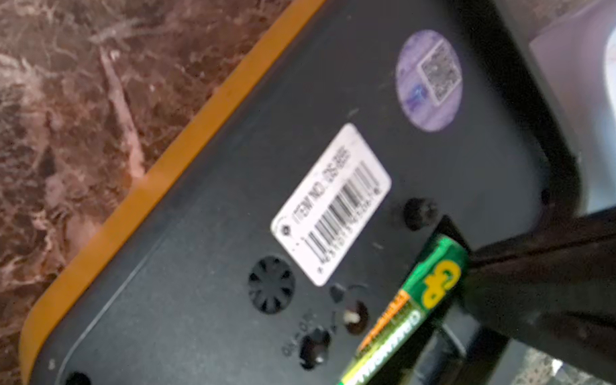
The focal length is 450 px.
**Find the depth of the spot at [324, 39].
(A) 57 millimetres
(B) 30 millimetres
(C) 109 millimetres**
C

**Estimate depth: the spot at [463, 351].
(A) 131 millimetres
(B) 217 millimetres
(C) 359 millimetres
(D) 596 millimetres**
A

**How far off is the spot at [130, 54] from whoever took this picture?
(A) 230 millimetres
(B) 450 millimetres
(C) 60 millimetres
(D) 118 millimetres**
D

